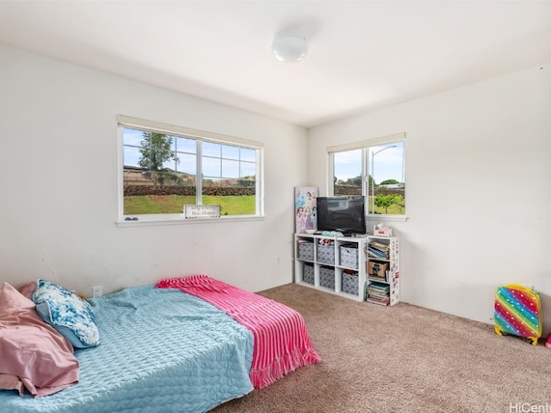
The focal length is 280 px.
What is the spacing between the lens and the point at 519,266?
2601mm

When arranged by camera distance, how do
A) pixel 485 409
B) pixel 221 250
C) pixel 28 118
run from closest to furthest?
pixel 485 409, pixel 28 118, pixel 221 250

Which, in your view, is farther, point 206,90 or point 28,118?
point 206,90

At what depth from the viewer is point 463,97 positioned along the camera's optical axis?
2.93 m

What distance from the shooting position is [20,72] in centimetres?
229

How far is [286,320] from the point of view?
2.10 meters

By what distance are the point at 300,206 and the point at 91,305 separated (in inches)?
113

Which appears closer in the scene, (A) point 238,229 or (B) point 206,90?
(B) point 206,90

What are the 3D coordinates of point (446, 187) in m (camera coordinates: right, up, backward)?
(1.91, 0.21, -3.08)

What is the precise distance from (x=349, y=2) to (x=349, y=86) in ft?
4.15

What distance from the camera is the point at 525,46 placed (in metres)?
2.18

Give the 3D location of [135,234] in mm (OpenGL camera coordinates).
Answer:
(-1417, -289, -2858)

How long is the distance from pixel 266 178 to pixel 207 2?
244 cm

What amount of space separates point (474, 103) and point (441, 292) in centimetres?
206

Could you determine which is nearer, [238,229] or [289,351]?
[289,351]

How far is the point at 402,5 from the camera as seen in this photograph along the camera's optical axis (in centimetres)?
175

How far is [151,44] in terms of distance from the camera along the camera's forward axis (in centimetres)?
221

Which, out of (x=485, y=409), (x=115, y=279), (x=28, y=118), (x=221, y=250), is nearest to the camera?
(x=485, y=409)

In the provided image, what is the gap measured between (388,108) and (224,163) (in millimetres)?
2238

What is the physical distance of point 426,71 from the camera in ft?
8.54

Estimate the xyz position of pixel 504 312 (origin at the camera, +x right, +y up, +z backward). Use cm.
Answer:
(206, -95, -248)

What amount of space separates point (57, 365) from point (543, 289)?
3670mm

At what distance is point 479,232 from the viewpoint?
285 centimetres
